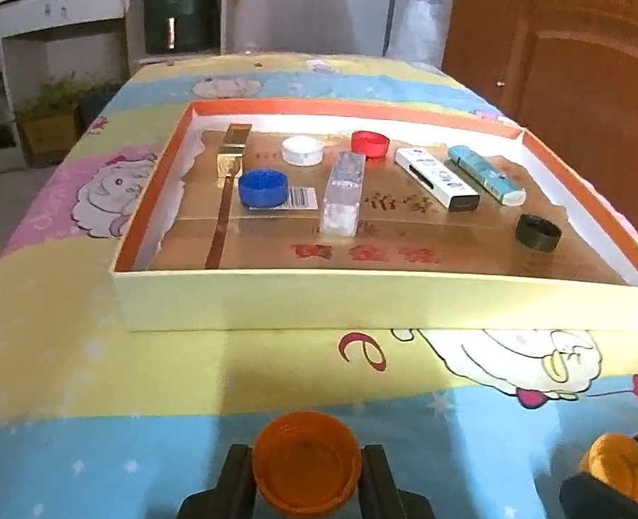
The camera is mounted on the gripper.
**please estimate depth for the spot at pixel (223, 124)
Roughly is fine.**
~353 mm

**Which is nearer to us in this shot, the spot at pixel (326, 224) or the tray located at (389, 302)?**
The tray located at (389, 302)

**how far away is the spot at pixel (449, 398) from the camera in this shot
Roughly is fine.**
~167 mm

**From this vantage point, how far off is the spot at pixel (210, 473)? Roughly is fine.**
~134 mm

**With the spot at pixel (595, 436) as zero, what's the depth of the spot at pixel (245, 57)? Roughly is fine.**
~493 mm

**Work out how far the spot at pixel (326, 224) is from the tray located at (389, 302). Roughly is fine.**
~71 mm

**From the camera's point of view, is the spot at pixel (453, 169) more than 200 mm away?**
Yes

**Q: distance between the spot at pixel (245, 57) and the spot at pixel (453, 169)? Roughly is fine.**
~454 mm

